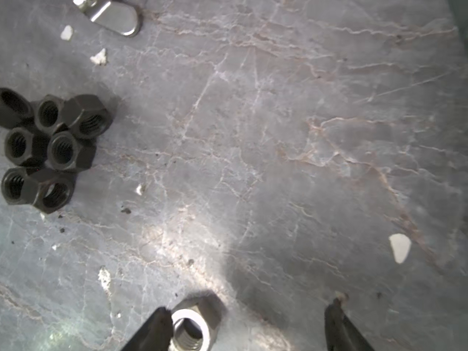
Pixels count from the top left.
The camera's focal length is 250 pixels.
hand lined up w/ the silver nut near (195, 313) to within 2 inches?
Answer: Yes
